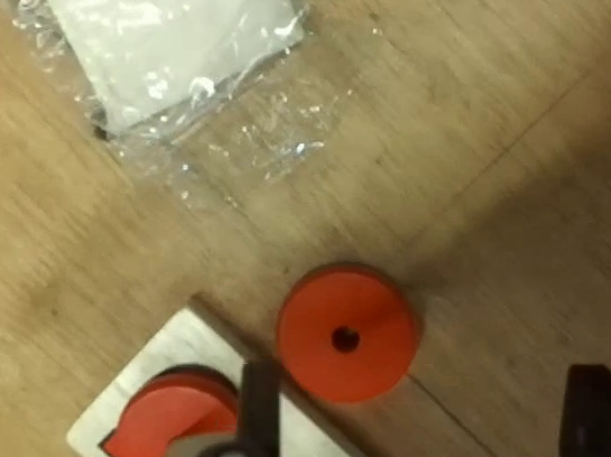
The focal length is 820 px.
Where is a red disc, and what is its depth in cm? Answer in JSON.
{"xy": [185, 402], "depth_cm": 21.4}
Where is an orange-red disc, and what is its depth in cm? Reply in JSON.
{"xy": [344, 318], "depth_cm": 21.4}
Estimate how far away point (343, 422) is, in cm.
23.2
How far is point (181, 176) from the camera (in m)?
0.22
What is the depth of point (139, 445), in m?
0.22
